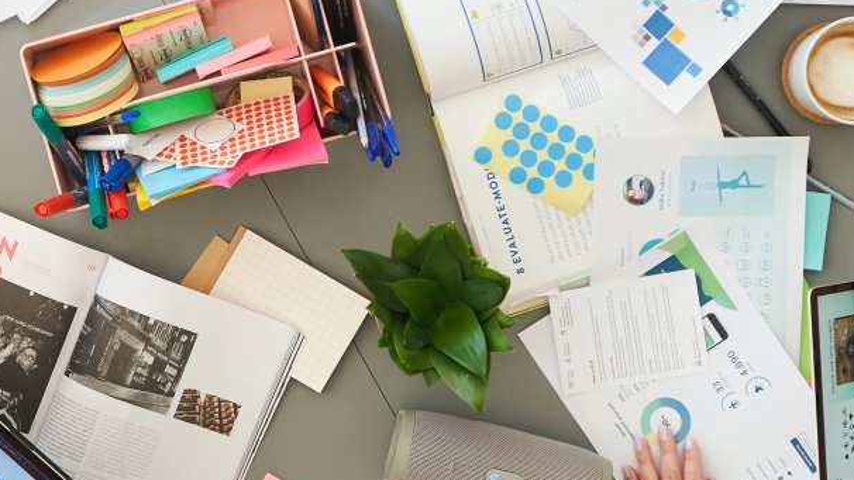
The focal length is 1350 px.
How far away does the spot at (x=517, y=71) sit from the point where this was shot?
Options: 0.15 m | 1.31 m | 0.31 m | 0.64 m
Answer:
1.31 m
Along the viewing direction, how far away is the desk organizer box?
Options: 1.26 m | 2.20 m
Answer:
1.26 m
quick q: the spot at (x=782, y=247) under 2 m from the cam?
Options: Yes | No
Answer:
Yes
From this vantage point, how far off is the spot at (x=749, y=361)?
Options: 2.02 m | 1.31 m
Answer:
1.31 m
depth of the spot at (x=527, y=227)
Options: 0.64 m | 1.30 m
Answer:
1.30 m
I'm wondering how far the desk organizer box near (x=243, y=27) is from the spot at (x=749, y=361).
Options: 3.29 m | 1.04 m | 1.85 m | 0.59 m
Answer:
0.59 m
